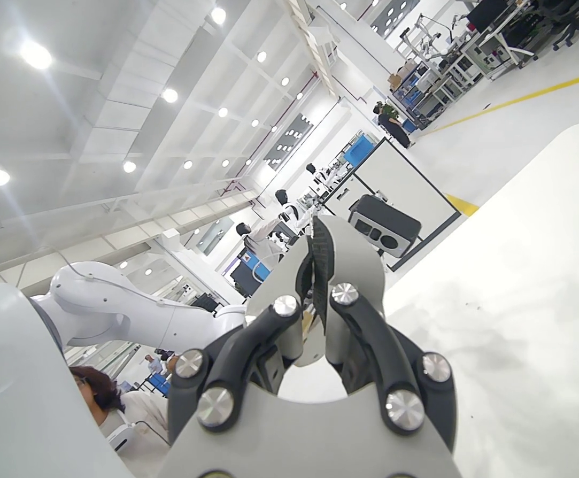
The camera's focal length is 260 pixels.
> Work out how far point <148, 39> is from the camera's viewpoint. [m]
2.722 meters.
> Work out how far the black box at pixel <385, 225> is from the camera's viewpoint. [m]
0.239 meters.
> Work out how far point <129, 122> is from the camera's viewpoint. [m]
3.298 meters.
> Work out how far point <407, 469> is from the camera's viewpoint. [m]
0.047 meters.
